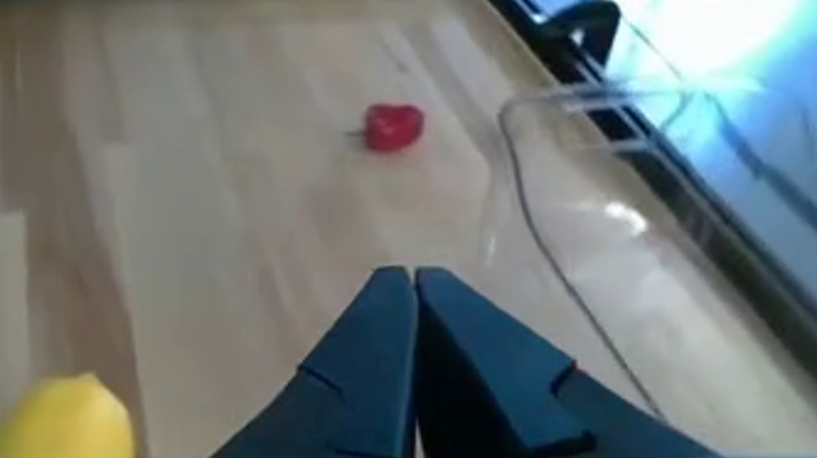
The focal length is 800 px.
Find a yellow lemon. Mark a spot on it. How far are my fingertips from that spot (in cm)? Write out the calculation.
Where the fingertips would meet: pixel (430, 302), depth ≈ 10.9 cm
Yellow lemon: pixel (65, 432), depth ≈ 27.2 cm
Ahead = object depth - fingertip depth = 27.2 - 10.9 = 16.3 cm
Right of the fingertips ≈ -10.9 cm
Down from the fingertips ≈ 7.2 cm
Total distance = √(ahead² + right² + down²) = √(16.3² + (-10.9)² + 7.2²) = 20.9 cm
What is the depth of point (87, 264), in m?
0.387
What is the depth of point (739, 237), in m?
0.446
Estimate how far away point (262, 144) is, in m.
0.478
